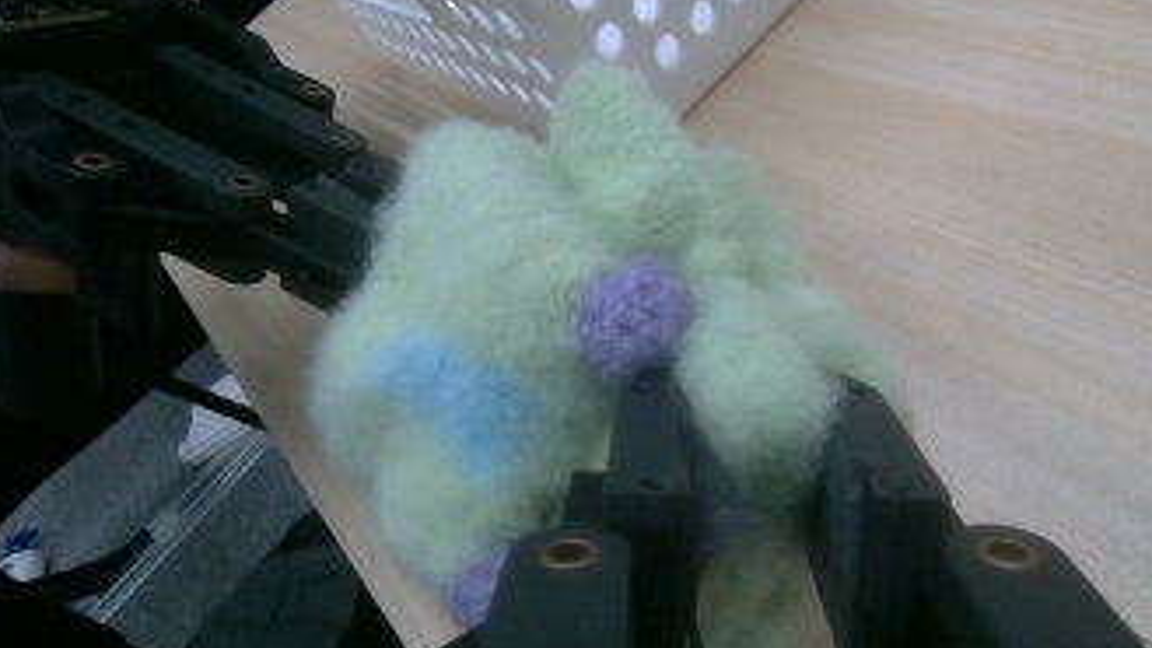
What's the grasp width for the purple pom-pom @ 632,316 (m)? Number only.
0.014
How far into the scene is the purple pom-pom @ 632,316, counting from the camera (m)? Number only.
0.089
